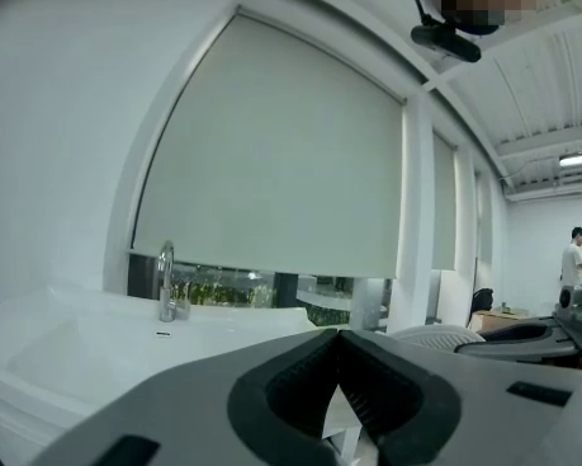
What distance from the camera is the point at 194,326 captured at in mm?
576

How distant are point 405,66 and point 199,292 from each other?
230.2 cm

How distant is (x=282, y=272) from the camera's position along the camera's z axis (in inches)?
37.22

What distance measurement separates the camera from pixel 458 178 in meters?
1.64

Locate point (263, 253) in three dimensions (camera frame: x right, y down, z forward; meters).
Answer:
(-0.132, 0.095, 0.915)

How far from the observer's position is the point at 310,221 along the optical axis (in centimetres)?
100.2

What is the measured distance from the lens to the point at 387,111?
1275 millimetres

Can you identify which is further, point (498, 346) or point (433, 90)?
point (433, 90)

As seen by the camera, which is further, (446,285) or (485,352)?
(446,285)

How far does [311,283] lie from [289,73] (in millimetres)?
1433

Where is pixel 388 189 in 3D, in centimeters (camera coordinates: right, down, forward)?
(67.9, -31.4, 122.1)

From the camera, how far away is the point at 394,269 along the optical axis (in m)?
1.21

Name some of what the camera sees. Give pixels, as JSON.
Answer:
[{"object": "sink", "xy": [81, 338]}]

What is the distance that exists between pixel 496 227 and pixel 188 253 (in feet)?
11.46

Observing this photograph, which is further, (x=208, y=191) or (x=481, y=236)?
(x=481, y=236)

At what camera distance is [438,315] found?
1.64 meters

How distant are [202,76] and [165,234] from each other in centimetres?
79.5

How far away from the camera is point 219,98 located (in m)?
0.86
